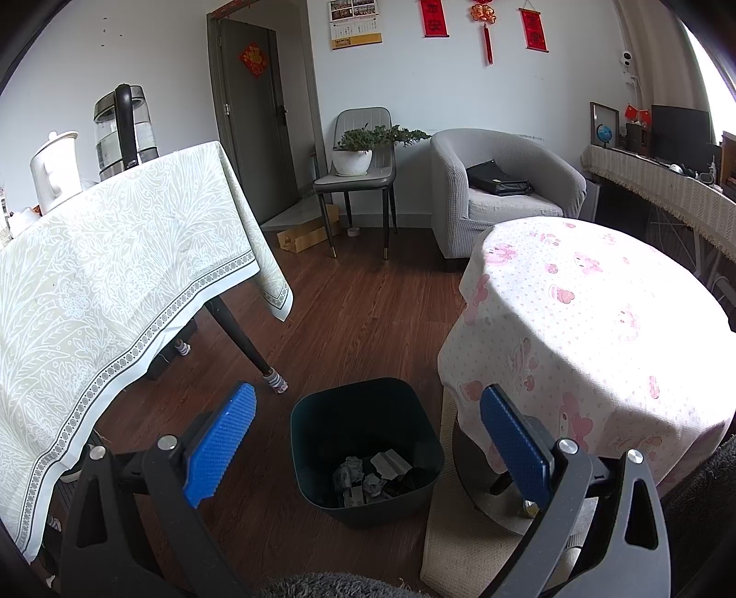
[request] More than 60 centimetres between the camera and the spot at pixel (400, 285)?
[reply] yes
[request] How far is the spot at pixel (449, 162) from the brown wood-plank floor at (359, 322) in cm? Don't use digits.
[reply] seventy-two centimetres
[request] The spot at pixel (464, 176) to the spot at pixel (400, 285), how far in cm? Don't use digits.
[reply] fifty-six centimetres
[request] I'd like to know the distance between the spot at pixel (389, 245) and the spot at pixel (441, 225). [cm] Don't use digits.
[reply] forty-seven centimetres
[request] What distance is the spot at pixel (449, 162) from the camera at in cm? Don't use digits.
[reply] ninety-six centimetres
[request] What is the depth value of the brown wood-plank floor at (359, 322) in cm? Don't use digits.
[reply] one hundred nine centimetres
[request] Find out if the spot at pixel (464, 176) is farther than 49 centimetres from the camera
[reply] yes
[request] How distant is the spot at pixel (292, 88) from the spot at pixel (466, 77) in cm? Don't use digits.
[reply] one hundred seventy-nine centimetres
